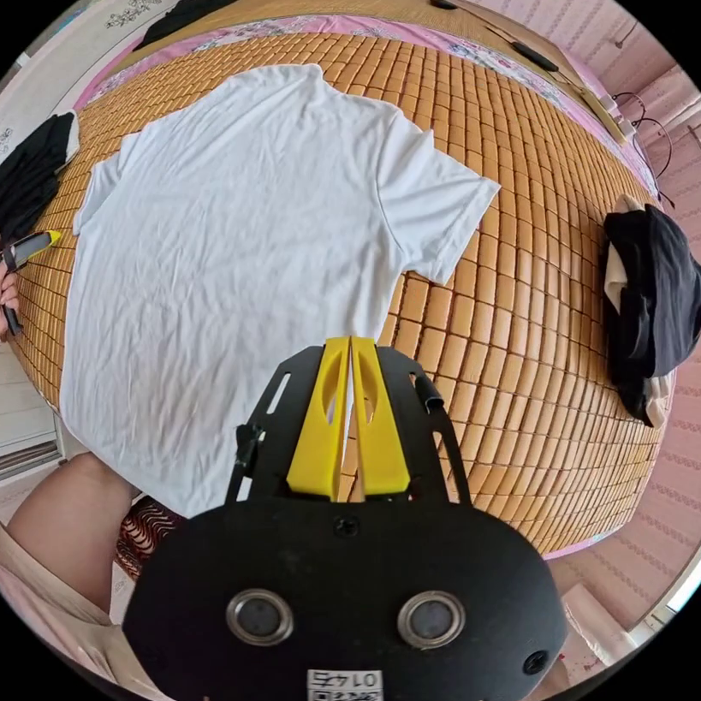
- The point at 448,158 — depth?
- 21.3 centimetres
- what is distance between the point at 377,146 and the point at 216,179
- 19.1 centimetres
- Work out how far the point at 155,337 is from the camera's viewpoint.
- 21.3 centimetres
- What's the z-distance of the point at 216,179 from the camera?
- 21.3 centimetres
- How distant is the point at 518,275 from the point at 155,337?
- 40.6 centimetres
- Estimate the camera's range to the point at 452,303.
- 21.7 centimetres
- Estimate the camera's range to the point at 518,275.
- 21.7 centimetres
